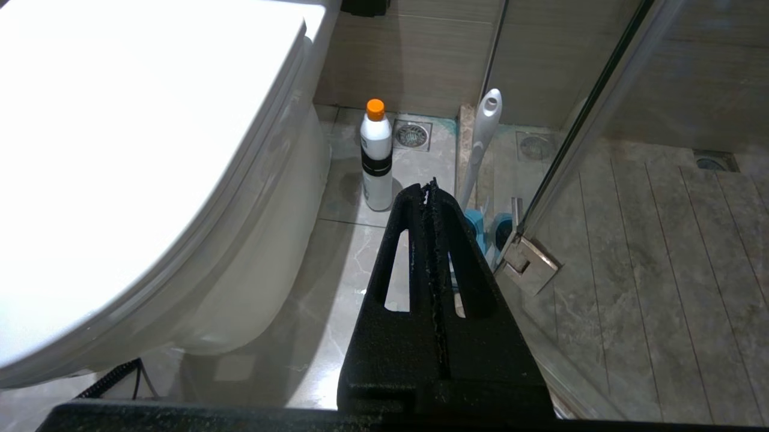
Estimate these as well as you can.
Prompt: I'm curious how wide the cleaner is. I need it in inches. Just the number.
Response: 2.4

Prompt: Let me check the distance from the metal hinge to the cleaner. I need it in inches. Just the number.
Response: 14.9

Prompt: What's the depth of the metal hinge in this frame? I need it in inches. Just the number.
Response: 18.7

